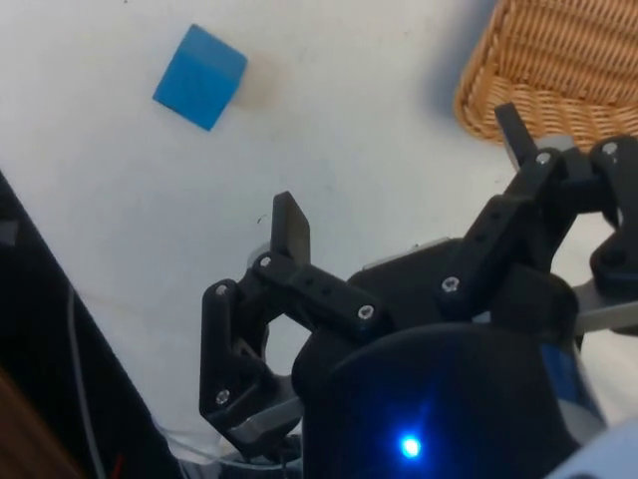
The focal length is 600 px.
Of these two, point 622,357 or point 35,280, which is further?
point 35,280

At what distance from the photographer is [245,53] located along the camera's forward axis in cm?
48.5

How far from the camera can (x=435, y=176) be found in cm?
54.7

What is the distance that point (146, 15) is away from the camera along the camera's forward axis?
1.546ft

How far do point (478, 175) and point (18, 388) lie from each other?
717mm

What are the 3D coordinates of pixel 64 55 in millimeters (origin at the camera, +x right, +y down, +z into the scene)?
(-208, -158, 496)

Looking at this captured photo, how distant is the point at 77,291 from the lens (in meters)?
0.68

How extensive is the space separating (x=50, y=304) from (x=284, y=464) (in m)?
0.37

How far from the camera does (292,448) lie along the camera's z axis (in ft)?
2.67

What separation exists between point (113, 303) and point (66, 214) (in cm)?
12.7

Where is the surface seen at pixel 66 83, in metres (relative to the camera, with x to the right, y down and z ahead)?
(-0.213, -0.140, 0.513)

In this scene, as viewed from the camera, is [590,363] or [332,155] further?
[590,363]

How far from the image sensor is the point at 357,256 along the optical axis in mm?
616

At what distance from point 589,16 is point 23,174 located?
0.50 metres

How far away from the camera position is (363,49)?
476mm

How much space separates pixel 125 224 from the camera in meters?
0.61

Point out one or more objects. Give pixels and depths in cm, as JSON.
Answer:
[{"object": "blue cube", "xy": [199, 77], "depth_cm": 44.7}, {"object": "basket", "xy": [558, 60], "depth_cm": 45.6}]

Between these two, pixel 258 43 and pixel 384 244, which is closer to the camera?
pixel 258 43
